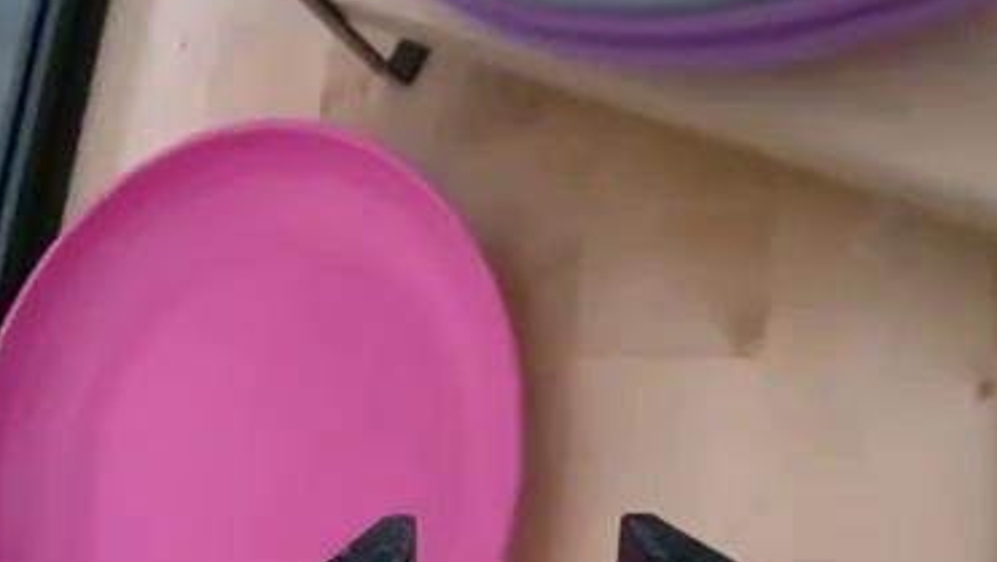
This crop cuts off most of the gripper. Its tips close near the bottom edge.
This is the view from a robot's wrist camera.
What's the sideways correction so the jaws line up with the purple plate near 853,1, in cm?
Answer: right by 5.1
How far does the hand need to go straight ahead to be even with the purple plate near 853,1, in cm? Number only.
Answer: 5.1
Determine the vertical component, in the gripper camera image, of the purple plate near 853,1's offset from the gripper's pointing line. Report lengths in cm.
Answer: up by 6.9
